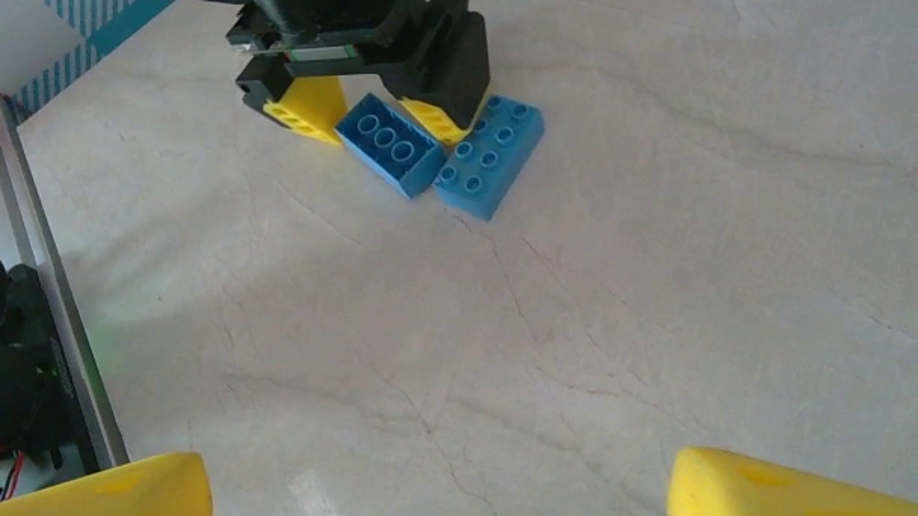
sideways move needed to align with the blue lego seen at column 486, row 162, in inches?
1.1 inches to the right
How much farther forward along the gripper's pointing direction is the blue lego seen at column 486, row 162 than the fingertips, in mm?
236 millimeters
